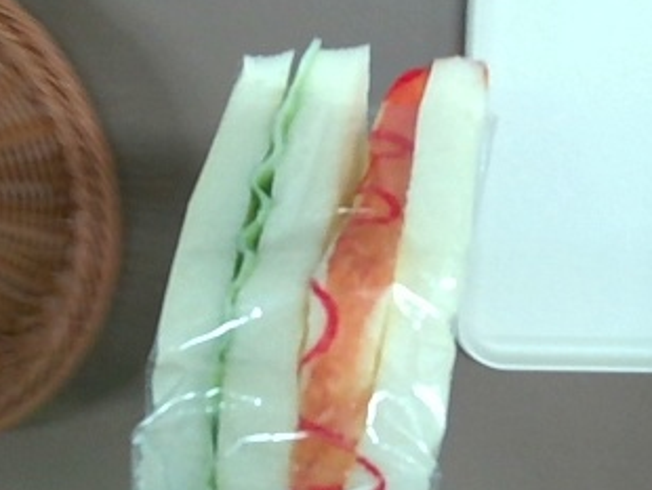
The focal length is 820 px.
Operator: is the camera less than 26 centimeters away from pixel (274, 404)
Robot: Yep
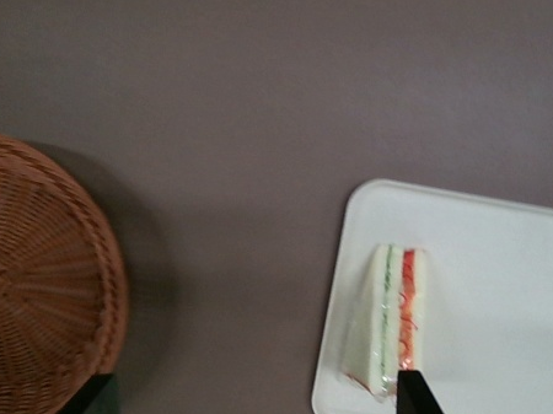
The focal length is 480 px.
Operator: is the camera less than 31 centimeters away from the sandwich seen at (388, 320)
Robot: Nope
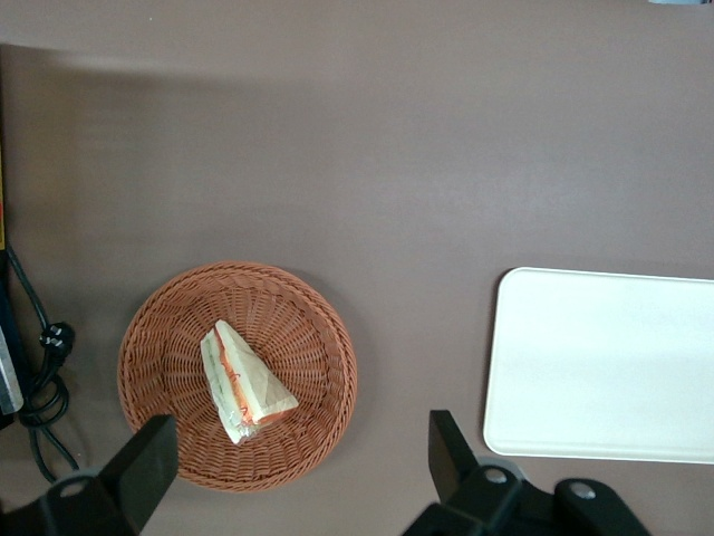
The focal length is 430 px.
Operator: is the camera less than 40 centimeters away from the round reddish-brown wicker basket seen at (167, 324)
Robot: Nope
